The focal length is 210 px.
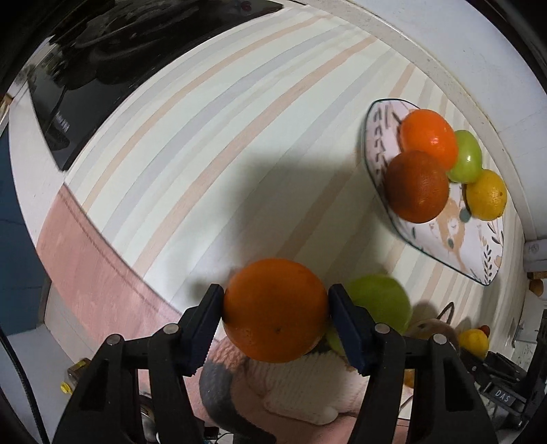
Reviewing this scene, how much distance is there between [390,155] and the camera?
166 mm

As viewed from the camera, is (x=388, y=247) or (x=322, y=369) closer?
(x=322, y=369)

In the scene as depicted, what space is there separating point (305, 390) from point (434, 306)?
15.7cm

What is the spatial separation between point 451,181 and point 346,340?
0.785 feet

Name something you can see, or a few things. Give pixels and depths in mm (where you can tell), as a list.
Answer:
- white wall (462,51)
- patterned plate (451,246): 168 mm
- green apple (379,306): 105 mm
- black stove (103,68)

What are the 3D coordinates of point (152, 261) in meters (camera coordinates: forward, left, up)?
(0.141, 0.094, -0.023)

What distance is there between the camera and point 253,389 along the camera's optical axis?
13.4 centimetres

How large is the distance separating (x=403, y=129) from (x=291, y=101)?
107mm

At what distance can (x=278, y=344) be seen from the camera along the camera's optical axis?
9.5cm

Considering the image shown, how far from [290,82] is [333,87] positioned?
0.048 metres

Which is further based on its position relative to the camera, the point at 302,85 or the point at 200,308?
the point at 302,85

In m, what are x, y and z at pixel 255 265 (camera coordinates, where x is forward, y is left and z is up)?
(0.111, 0.011, -0.018)

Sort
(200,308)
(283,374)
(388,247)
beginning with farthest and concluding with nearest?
(388,247) > (283,374) > (200,308)

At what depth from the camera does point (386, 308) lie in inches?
4.11

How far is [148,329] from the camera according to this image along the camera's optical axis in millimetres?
133

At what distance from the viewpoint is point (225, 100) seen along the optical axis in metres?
0.166

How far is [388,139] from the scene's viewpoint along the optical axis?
0.560 ft

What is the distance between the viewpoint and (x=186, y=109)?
0.525 ft
